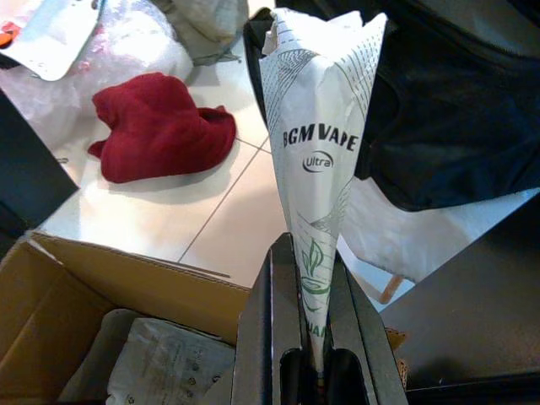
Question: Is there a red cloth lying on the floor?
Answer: Yes, a red cloth is lying on the tiled floor.

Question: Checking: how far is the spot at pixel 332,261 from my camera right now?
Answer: 6.9 cm.

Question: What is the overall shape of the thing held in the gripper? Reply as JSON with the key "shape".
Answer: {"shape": "cone"}

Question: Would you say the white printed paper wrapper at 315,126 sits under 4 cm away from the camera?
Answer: No.

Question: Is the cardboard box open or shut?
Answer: Open

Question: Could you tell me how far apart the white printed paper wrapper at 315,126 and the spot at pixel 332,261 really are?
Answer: 2.7 cm.

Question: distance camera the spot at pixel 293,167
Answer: 6.6 cm.

